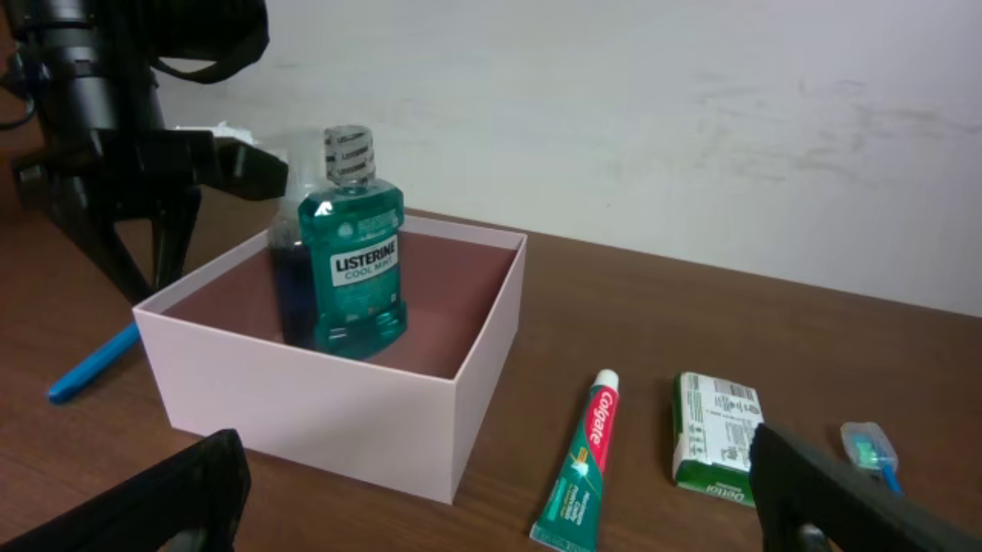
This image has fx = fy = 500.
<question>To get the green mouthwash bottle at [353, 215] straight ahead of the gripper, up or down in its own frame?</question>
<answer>Down</answer>
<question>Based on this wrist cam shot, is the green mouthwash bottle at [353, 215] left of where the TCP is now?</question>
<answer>Yep</answer>
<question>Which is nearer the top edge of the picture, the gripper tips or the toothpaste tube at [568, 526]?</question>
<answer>The gripper tips</answer>
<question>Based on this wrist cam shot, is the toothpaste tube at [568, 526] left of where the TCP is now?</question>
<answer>Nope</answer>
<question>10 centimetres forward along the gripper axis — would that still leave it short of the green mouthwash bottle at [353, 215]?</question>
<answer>Yep</answer>
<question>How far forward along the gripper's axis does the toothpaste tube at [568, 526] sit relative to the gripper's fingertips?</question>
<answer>11.3 centimetres</answer>
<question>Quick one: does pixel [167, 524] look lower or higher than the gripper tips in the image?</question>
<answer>Lower</answer>
